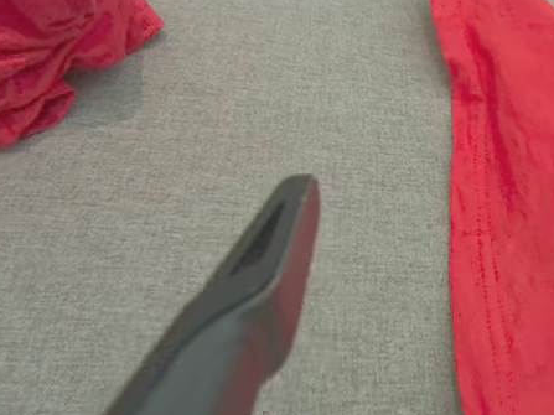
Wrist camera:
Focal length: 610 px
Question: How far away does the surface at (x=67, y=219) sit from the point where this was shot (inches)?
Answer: 10 inches.

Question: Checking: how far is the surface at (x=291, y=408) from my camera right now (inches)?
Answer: 8 inches.

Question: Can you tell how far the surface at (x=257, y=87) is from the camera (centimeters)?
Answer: 29 centimeters.

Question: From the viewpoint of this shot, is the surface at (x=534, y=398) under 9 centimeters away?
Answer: No.

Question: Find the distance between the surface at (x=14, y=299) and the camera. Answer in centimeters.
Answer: 22 centimeters.

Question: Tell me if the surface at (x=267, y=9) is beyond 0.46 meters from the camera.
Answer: No.

